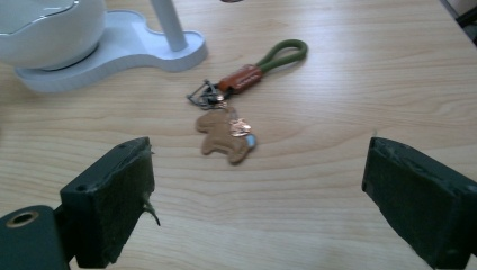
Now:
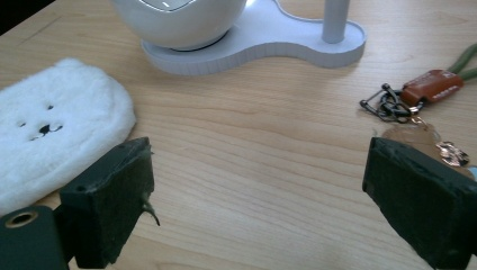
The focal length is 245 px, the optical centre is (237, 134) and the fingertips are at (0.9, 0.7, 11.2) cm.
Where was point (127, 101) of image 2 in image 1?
out of view
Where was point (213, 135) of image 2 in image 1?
[63, 141]
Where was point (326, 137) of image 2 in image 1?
[156, 129]
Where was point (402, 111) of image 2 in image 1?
[214, 99]
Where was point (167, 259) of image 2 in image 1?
out of view
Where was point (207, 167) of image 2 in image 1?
[50, 168]
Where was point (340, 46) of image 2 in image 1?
[181, 53]
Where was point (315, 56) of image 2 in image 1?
[163, 63]
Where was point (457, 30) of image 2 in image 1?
[279, 33]
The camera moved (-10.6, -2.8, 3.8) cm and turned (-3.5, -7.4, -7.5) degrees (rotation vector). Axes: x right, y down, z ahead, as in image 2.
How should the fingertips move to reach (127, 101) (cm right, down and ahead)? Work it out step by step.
In image 1: out of view, so can't triangulate
Depth by eye: about 21.5 cm
Right of the camera = (x - centre x) * depth / focal length = (127 - 237) * 21.5 / 245 = -9.7 cm
Down from the camera = (y - centre y) * depth / focal length = (101 - 134) * 21.5 / 245 = -2.9 cm
From the fingertips = (right, down, depth) - fingertips = (-9.7, -2.9, 21.5) - (0.9, 0.7, 11.2) = (-10.6, -3.6, 10.3) cm
Between the fingers? no
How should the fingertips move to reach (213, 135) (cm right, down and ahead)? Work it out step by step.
In image 1: (63, 141)
Lens distortion: small
With the camera's turn undone = (63, 141) rotated by (3.5, 7.4, 7.5) degrees = (108, 107)
Parallax in x = 108 - 213 = -105 px
Pixels from centre = 108 - 237 = -129 px
Depth = (focal length * move right - pixels from centre * move ahead) / parallax = (245 * (-10.6) - (-129) * 3.8) / (-105) = (-2597 - (-490.2)) / (-105) = -2106.8 / (-105) = 20.1 cm
Right of the camera = (x - centre x) * depth / focal length = (213 - 237) * 20.1 / 245 = -2.0 cm
Down from the camera = (y - centre y) * depth / focal length = (135 - 134) * 20.1 / 245 = 0.1 cm
From the fingertips = (right, down, depth) - fingertips = (-2.0, 0.1, 20.1) - (0.9, 0.7, 11.2) = (-2.9, -0.6, 8.9) cm
Between the fingers? no
